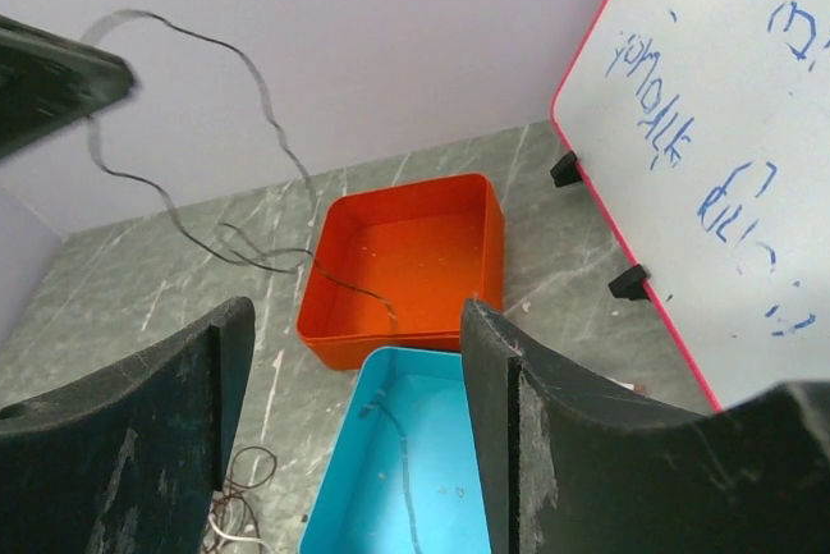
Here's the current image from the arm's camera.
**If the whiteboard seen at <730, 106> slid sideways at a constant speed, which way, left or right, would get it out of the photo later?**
left

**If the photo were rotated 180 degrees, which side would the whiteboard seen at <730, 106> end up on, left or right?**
left

